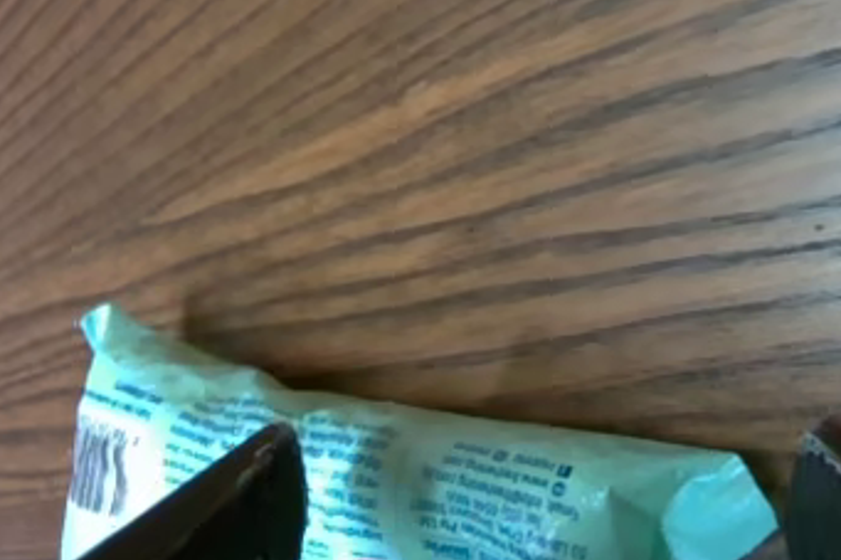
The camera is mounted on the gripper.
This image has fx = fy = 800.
<question>For the fingertips to meet the packet near column 492, row 524, what sideways, vertical and forward/back shift is required? [cm] Leave out the unit. Use signs: + is left and down and forward.</question>
<answer>[+0.6, +1.3, +0.4]</answer>
